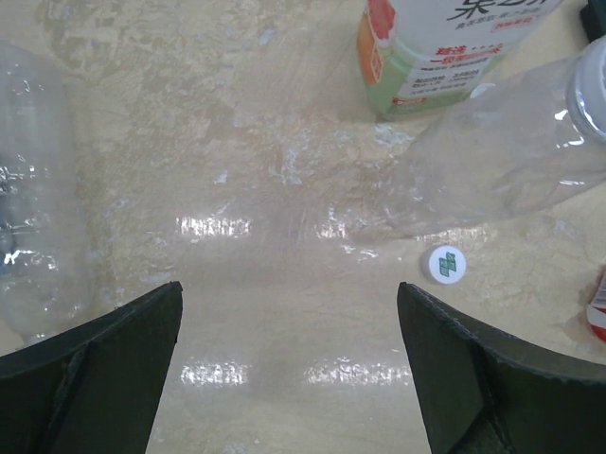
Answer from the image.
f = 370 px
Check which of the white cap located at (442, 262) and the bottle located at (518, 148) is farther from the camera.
The white cap sits farther back.
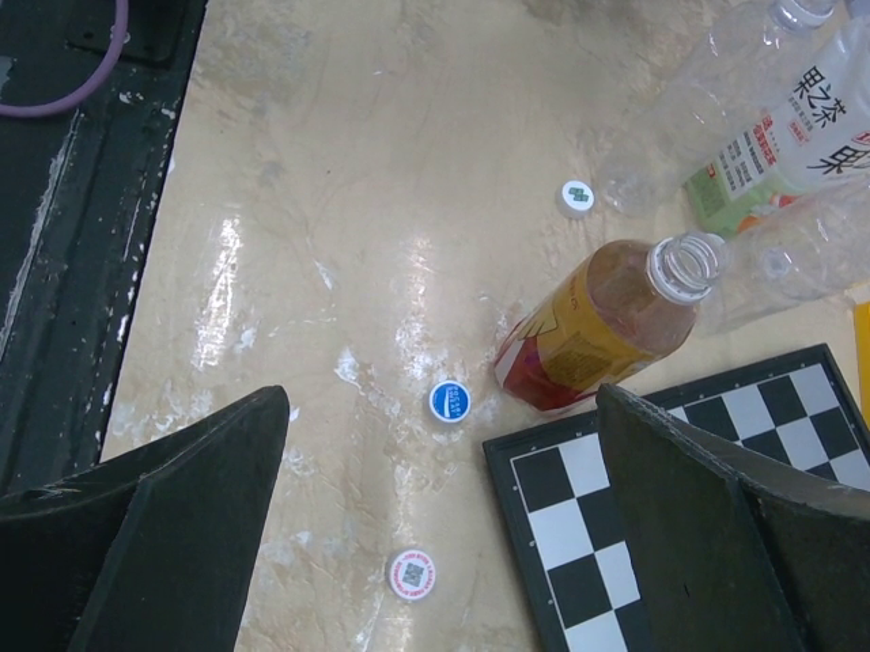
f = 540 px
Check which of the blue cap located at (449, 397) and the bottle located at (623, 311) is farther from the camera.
The blue cap sits farther back.
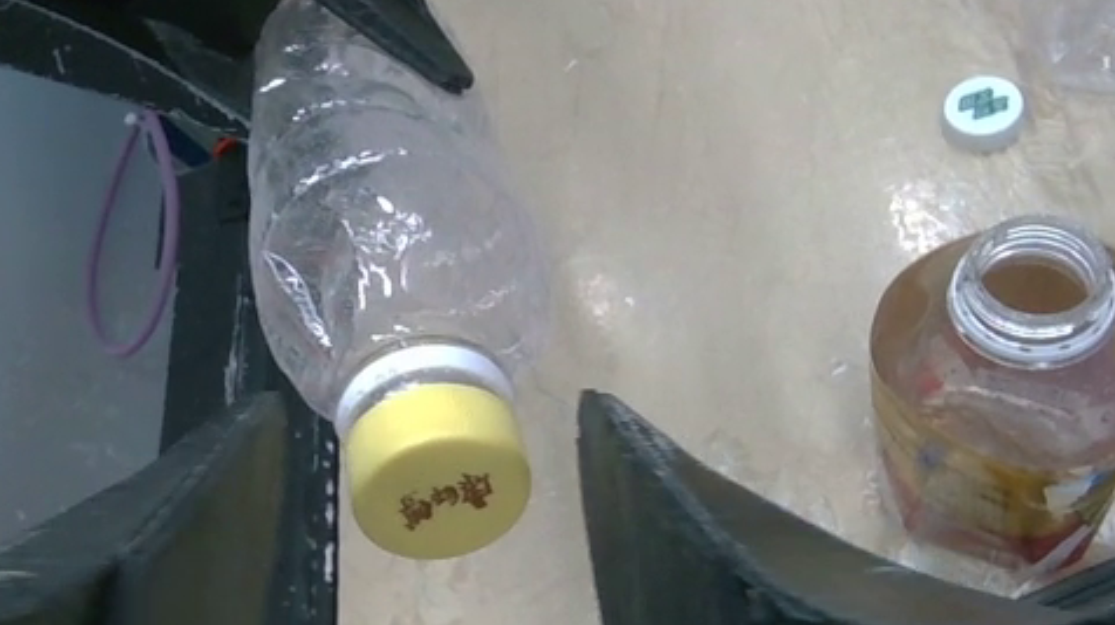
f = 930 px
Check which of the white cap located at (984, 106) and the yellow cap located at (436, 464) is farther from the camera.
The white cap sits farther back.
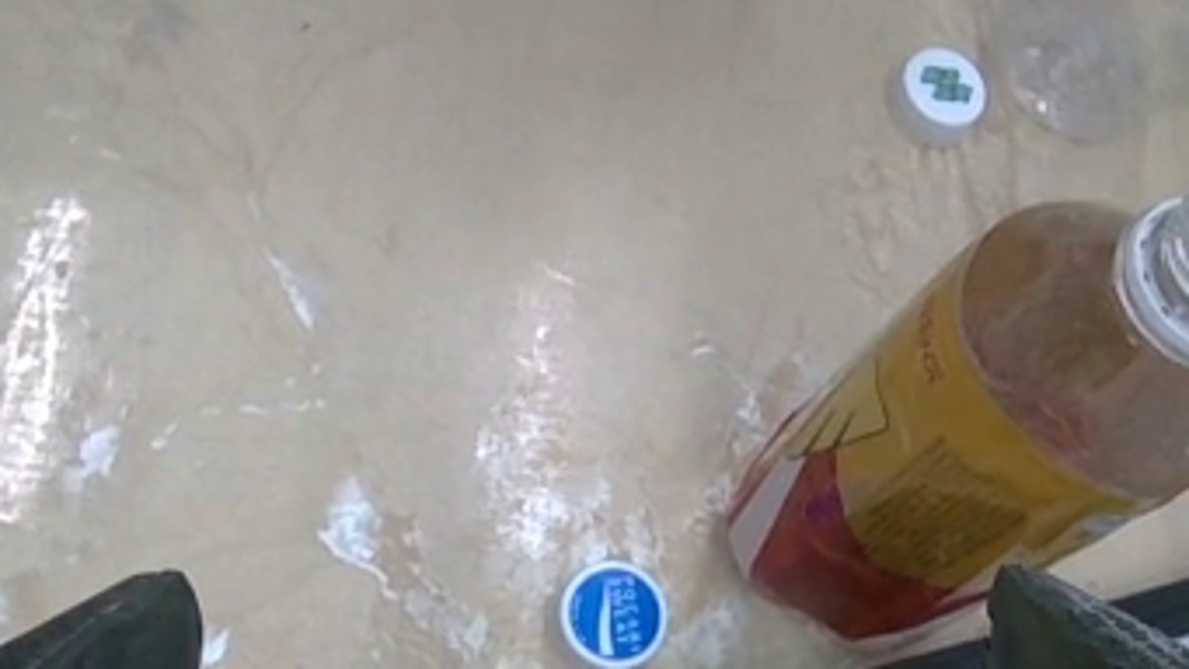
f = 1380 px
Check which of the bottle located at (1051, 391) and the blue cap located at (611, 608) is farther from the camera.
The blue cap sits farther back.
